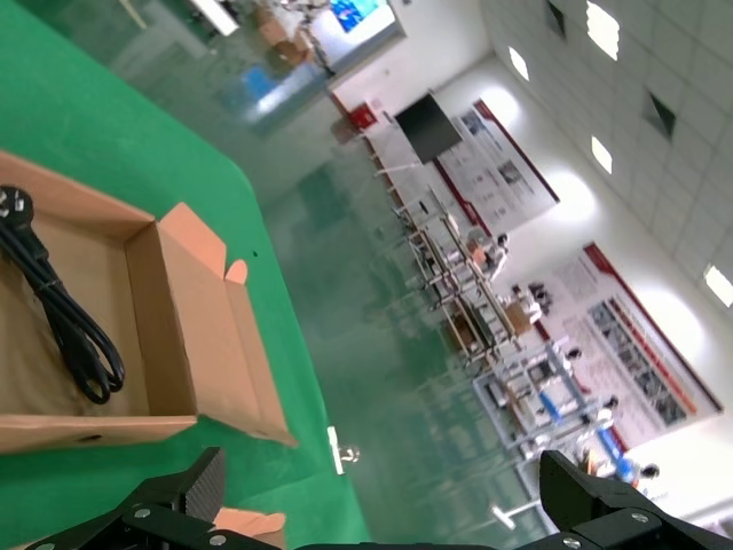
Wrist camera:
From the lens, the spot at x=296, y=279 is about 2.67 meters away.
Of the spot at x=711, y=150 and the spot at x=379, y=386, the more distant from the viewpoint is the spot at x=711, y=150.
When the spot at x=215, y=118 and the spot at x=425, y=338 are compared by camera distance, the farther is the spot at x=425, y=338.
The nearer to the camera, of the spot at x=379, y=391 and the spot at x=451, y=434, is the spot at x=379, y=391.
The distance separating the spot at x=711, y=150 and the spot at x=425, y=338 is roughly 2.82 meters.
